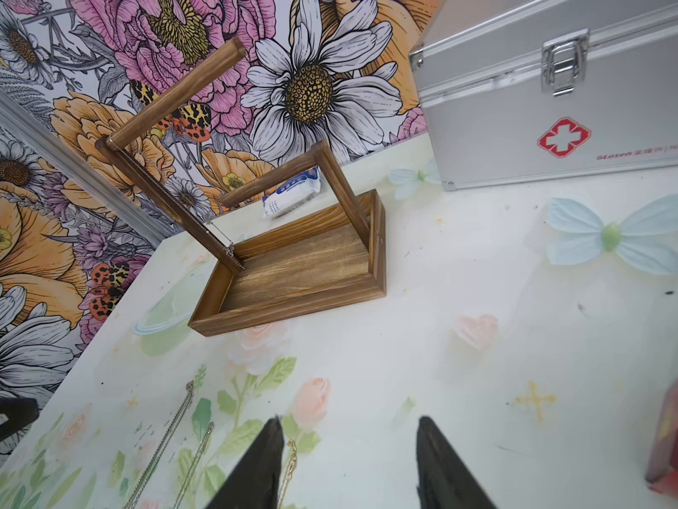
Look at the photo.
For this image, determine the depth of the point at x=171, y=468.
12.9 inches.
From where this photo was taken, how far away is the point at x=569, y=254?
10.0 inches.
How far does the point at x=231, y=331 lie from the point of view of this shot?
16.9 inches, roughly.
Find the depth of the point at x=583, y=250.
Looks like 9.9 inches.
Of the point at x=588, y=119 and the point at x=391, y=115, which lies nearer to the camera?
The point at x=588, y=119.
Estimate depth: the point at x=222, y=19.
18.9 inches.
